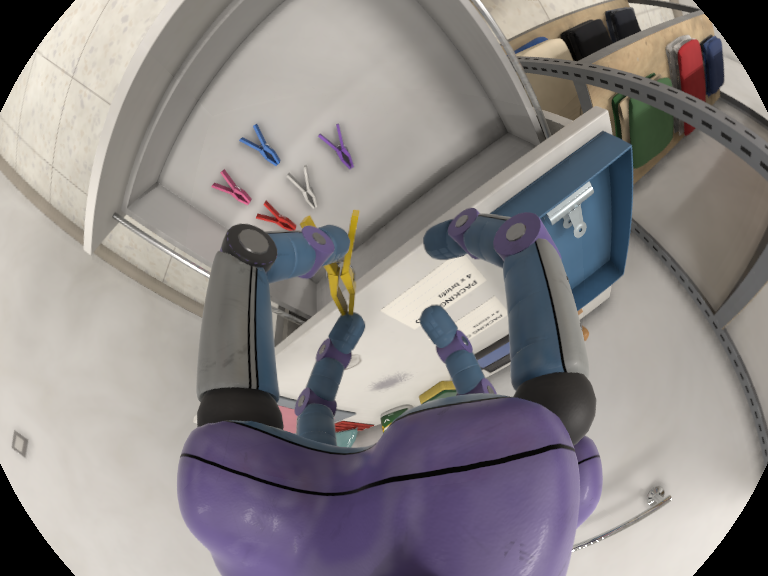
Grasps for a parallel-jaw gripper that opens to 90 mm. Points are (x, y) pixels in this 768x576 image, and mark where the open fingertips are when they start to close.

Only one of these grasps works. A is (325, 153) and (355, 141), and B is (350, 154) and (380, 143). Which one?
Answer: A

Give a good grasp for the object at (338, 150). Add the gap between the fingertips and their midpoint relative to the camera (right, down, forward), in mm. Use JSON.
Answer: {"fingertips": [[327, 154], [352, 141]], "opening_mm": 44, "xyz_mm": [-69, -218, 350]}

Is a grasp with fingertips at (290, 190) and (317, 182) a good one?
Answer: Yes

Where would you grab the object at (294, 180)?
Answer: [[290, 190], [318, 183]]

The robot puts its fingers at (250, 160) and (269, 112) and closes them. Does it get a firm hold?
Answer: Yes

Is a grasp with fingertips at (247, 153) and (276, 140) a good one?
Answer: Yes

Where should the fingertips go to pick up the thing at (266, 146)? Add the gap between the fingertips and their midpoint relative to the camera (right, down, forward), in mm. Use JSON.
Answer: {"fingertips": [[254, 156], [273, 137]], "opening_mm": 44, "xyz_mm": [-186, -218, 321]}

